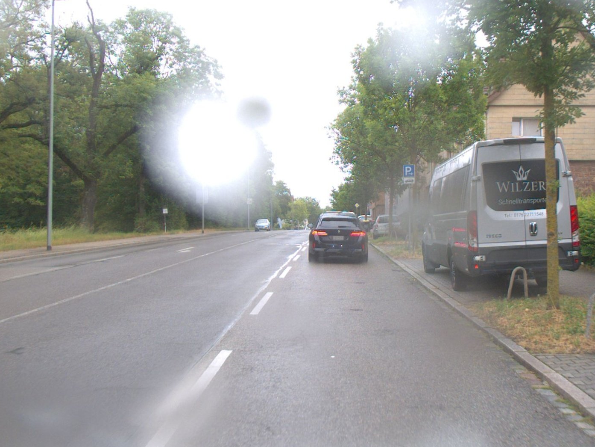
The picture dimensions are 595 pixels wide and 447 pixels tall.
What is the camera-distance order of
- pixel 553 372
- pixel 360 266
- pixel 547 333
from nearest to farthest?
pixel 553 372 → pixel 547 333 → pixel 360 266

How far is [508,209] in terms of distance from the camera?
38.3 ft

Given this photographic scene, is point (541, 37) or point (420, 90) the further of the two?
point (420, 90)

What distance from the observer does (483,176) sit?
462 inches

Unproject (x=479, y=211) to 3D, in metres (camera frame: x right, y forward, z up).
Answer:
(3.11, 11.59, 0.19)

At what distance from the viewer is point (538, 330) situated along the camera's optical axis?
8.29 meters

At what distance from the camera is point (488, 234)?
1165 centimetres

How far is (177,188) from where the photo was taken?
215 feet

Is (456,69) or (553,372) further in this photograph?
(456,69)

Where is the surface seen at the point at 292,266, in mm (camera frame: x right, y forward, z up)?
(-147, 20330, -1203)

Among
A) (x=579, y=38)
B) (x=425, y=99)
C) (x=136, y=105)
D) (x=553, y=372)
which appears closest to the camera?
(x=553, y=372)

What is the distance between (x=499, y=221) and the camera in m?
11.6

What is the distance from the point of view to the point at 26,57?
204 ft

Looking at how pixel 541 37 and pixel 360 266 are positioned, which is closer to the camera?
pixel 541 37

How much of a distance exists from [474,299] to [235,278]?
6102 mm

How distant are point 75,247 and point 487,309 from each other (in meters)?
27.1

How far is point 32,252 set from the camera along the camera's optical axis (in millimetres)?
29418

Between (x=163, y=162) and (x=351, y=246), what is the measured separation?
43.3 meters

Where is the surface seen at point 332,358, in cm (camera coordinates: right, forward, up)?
(37, 739, -137)

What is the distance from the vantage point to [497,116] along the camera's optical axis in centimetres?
3559

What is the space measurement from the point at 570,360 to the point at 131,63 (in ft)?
161

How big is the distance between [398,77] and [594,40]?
15.7 meters

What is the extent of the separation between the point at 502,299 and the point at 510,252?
2.89 ft
